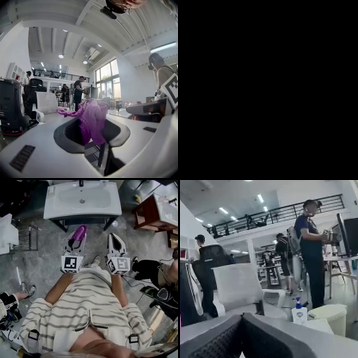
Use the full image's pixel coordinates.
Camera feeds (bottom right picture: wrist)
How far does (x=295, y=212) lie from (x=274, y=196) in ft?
5.96

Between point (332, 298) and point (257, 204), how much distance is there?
638.1cm

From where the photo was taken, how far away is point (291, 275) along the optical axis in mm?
3238

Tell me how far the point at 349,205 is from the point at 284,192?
3.11m

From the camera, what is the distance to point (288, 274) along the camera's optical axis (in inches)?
127.95

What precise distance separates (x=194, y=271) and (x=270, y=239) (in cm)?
561.3

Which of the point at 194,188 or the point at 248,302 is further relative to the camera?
the point at 194,188

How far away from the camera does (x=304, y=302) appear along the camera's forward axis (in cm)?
242.6

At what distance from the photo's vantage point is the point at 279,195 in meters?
5.95

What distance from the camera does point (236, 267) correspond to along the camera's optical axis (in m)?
1.34

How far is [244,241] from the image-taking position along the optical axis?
6228mm

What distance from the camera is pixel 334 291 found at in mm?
2797

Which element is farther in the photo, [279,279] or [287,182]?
[287,182]

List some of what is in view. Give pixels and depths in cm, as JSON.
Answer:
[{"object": "white chair", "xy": [236, 282], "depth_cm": 128.1}]

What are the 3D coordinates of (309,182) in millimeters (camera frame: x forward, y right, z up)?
(5611, 2160, 4167)

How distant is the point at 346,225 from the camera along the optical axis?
58.25 inches

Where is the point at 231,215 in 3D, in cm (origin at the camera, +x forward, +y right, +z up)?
(688.5, -213.1, 309.0)
